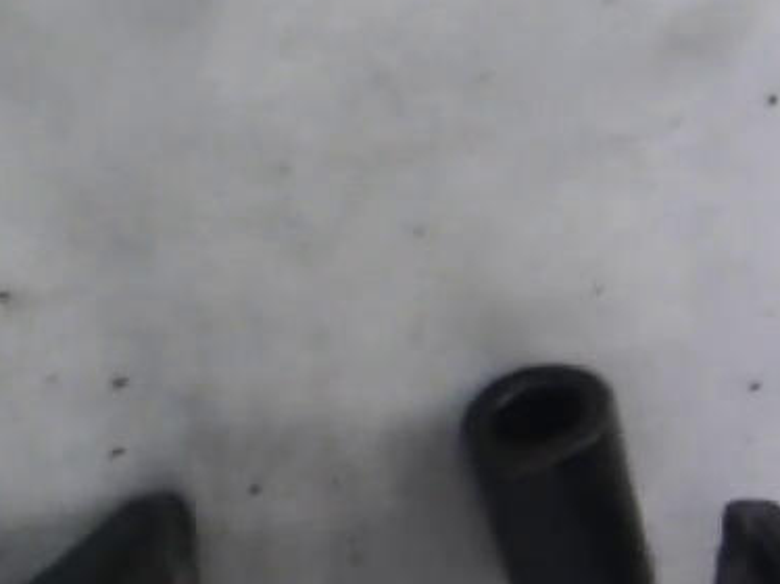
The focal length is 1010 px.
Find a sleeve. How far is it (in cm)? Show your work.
Pixel: (562, 514)
Edge pixels: (492, 535), (637, 501)
Size in the image = sqrt((637 - 492)^2 + (535 - 501)^2) = 149 px
Real size: about 1.9 cm
Depth = focal length * real size / size in the image = 1010 * 1.9 / 149 = 12.9 cm
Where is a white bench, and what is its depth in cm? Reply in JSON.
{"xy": [424, 84], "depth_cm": 10.4}
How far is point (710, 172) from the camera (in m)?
0.119
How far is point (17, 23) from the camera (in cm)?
9.2
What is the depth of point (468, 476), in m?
0.128
